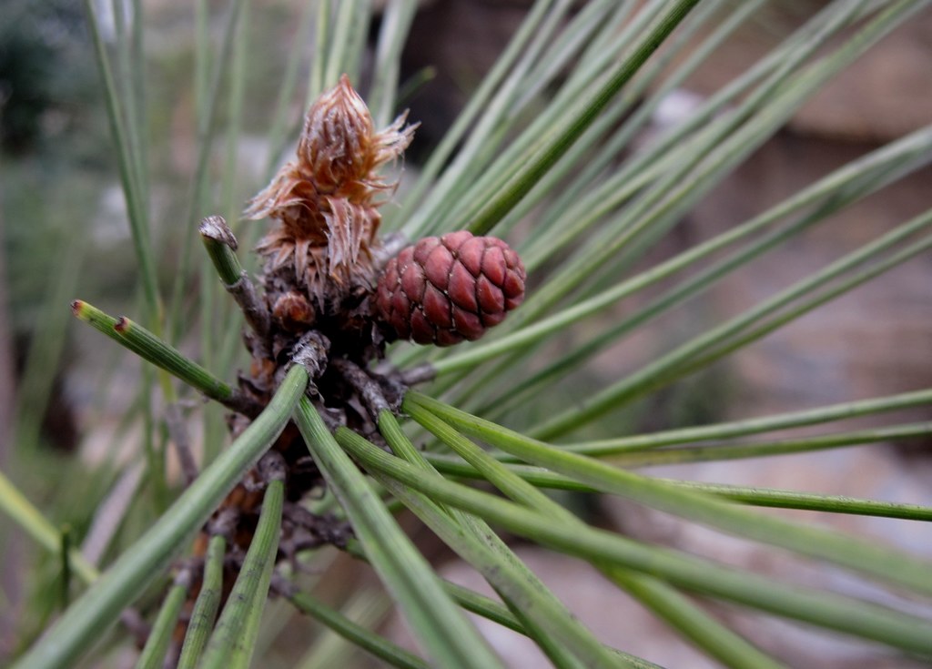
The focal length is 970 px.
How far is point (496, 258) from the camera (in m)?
0.093
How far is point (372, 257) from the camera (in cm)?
10.5
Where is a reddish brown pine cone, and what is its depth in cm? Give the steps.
Location: (450, 288)
Endpoints: (376, 307), (522, 269)
Apparent size = sqrt((522 - 376)^2 + (307 - 269)^2) = 151 px
True size: about 1.5 cm
Distance = focal length * true size / apparent size = 970 * 1.5 / 151 = 9.6 cm
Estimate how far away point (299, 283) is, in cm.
10.2
